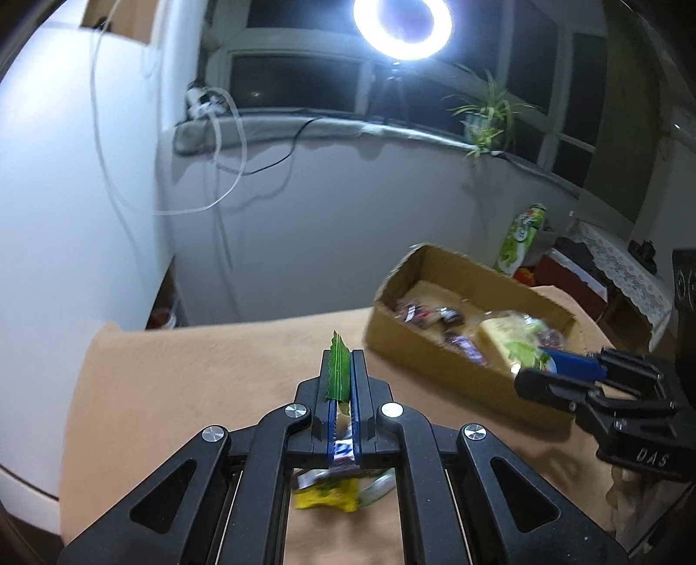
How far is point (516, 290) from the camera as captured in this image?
30.9cm

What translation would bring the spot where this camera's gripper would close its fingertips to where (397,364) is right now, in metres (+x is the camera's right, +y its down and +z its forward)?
(0.057, 0.044, 0.134)

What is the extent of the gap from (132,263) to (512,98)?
209.6cm

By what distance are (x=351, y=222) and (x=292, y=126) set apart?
0.950 feet

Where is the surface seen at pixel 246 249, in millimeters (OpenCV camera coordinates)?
(-247, -101, 649)

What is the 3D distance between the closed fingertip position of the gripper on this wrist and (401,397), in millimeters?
137

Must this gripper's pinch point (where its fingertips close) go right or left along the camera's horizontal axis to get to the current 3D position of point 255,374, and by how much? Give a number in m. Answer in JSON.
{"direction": "left", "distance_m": 0.082}

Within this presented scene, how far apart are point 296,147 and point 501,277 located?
1.590ft

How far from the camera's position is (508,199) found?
0.763 metres

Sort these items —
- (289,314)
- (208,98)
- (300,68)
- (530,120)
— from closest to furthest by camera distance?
(208,98)
(289,314)
(300,68)
(530,120)

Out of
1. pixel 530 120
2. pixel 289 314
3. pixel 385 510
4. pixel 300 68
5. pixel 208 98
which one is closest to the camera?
pixel 385 510

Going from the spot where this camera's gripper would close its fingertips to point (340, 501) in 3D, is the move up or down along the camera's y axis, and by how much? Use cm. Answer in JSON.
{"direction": "down", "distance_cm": 11.9}

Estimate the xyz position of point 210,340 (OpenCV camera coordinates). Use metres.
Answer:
(-0.140, 0.054, 0.254)

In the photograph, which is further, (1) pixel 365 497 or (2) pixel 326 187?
(2) pixel 326 187

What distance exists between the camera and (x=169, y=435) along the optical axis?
0.548 ft

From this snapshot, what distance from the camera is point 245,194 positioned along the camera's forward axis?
0.563m

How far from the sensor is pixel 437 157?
62.0 centimetres

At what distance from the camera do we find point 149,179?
0.406m

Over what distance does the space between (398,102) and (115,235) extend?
69.7cm

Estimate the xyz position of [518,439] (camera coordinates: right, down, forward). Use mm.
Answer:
(178, 153, 197)

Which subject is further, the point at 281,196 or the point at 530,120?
the point at 530,120

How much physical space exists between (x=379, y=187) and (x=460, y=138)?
1.162 ft

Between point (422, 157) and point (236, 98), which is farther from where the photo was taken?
point (236, 98)

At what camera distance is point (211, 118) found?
1.429ft

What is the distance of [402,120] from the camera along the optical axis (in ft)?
1.938

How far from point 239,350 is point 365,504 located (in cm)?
18.6

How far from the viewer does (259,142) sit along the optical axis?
496 mm
